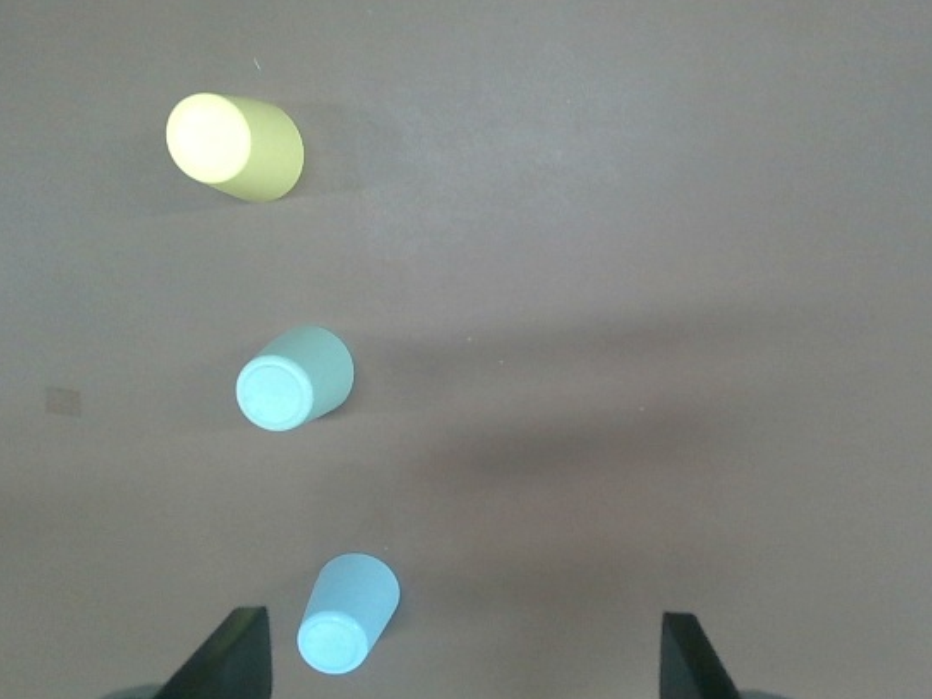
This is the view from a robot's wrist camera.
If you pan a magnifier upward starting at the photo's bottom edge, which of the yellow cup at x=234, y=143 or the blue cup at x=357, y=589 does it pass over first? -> The blue cup.
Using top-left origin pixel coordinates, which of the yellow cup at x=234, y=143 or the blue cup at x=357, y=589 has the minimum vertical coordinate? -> The yellow cup.
